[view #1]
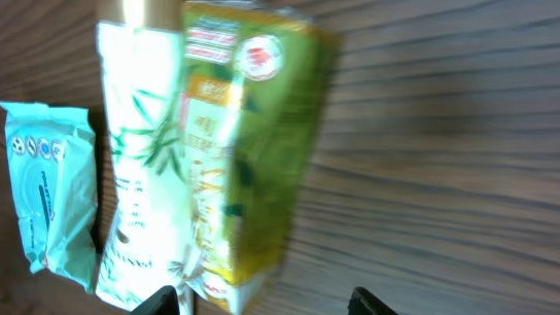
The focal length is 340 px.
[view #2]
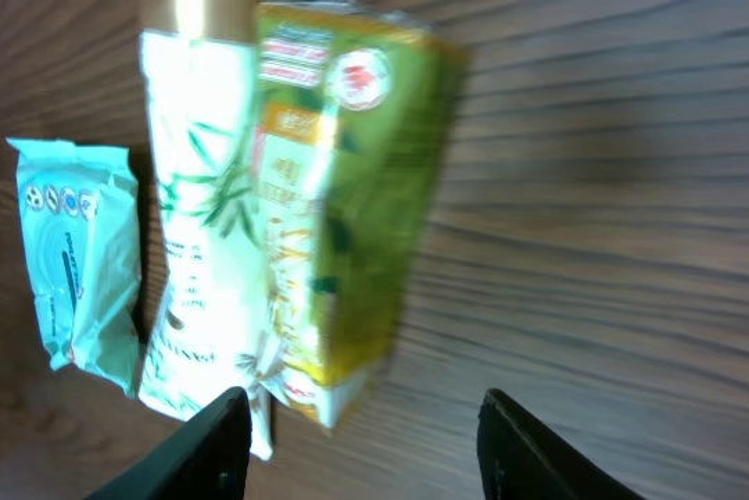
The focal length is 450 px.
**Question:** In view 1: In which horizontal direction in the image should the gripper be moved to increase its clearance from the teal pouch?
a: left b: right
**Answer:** b

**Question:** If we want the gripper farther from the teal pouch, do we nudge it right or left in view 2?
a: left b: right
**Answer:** b

